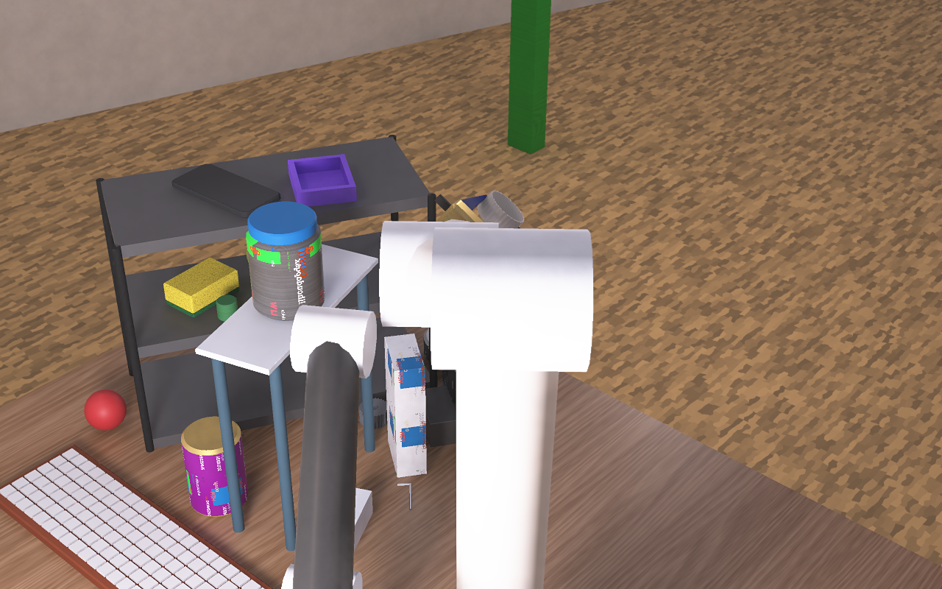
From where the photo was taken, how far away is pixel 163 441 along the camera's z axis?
5.737 feet

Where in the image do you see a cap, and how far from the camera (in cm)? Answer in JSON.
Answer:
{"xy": [500, 210], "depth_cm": 152.6}

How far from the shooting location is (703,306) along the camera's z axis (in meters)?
3.306

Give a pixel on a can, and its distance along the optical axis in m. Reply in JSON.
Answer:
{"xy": [210, 467], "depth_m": 1.590}

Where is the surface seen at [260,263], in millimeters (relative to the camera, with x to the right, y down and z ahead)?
(-236, -35, 1448)

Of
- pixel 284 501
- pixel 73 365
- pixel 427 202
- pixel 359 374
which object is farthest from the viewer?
pixel 73 365

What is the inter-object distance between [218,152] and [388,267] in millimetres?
2867

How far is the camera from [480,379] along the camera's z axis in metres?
0.974

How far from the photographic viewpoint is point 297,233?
4.692 ft

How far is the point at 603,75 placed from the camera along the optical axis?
4.505 metres

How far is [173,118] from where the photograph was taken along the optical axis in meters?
4.196

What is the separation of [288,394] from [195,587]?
14.72 inches

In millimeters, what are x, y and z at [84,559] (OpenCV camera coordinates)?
(-466, 319, 1554)

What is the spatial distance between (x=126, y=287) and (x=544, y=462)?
0.749 meters

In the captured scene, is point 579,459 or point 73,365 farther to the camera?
point 73,365

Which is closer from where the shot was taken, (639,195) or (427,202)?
(427,202)

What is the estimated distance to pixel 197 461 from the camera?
1.588 m

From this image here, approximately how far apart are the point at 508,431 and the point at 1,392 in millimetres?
2281

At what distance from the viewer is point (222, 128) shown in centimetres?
413.6
